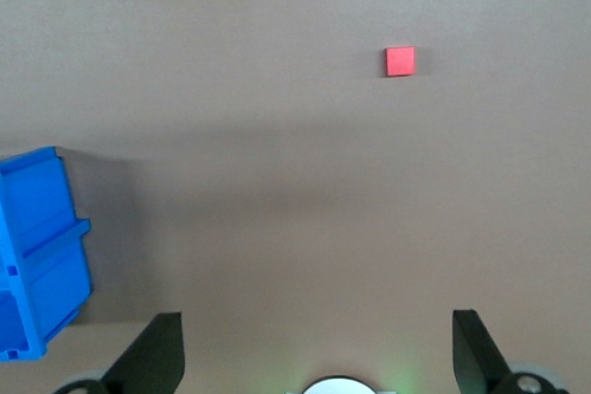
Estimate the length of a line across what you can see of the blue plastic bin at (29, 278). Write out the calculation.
True size: about 26.4 cm
Edges: (29, 153), (29, 359)
Size in pixels = 359 - 153 = 206 px
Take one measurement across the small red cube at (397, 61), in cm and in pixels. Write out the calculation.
True size: about 3.8 cm
Edges: (386, 62), (415, 60)
Size in pixels = sqrt((415 - 386)^2 + (62 - 60)^2) = 29 px
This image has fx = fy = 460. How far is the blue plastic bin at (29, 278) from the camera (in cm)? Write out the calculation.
Distance = focal length * true size / size in pixels = 460 * 26.4 / 206 = 59.0 cm
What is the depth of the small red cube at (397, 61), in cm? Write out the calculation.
Distance = focal length * true size / size in pixels = 460 * 3.8 / 29 = 60.3 cm
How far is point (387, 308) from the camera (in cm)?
70.9
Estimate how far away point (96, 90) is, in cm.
64.5
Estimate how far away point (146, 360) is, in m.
0.122
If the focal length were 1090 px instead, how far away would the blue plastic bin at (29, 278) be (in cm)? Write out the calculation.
Distance = focal length * true size / size in pixels = 1090 * 26.4 / 206 = 139.7 cm
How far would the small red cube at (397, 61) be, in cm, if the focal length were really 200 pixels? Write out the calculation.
Distance = focal length * true size / size in pixels = 200 * 3.8 / 29 = 26.2 cm
